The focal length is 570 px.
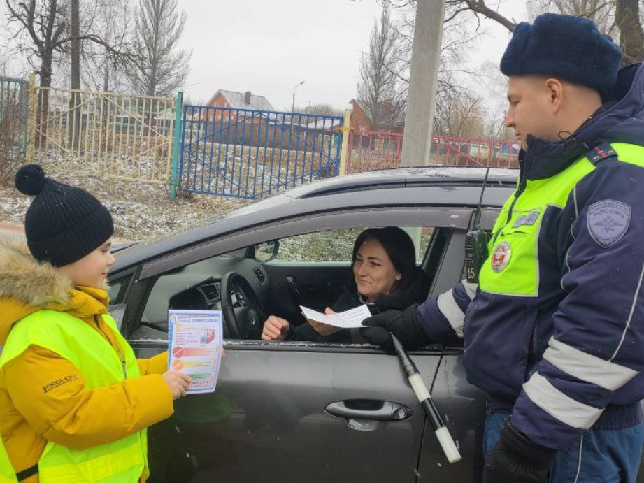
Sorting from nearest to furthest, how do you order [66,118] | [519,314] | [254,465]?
[519,314] < [254,465] < [66,118]

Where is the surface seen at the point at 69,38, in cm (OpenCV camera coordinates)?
(-791, -638, 1791)

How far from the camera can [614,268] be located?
1.24m

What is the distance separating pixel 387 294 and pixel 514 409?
3.90 feet

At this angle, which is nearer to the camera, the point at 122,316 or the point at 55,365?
the point at 55,365

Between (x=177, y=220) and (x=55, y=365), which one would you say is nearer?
(x=55, y=365)

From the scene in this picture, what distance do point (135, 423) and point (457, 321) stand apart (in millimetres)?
1012

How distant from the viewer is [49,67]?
18422 mm

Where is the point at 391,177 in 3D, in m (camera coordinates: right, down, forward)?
(0.29, -0.26, 2.36)

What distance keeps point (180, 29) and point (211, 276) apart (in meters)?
38.6

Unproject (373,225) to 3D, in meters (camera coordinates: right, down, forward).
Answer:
(0.18, -0.06, 2.01)

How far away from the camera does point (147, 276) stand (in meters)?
2.05

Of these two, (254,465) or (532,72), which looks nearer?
(532,72)

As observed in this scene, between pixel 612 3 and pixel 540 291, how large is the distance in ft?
47.6

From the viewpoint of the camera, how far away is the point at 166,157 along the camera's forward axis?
1470 cm

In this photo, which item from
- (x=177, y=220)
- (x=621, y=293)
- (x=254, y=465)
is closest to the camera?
(x=621, y=293)

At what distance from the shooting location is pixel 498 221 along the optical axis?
5.65ft

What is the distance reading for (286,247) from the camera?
2.82 meters

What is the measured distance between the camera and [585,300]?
4.14 feet

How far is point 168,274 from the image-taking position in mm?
2150

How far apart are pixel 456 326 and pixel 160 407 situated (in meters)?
0.93

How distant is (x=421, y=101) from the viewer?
5.31 meters

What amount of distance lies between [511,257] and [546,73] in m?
0.48
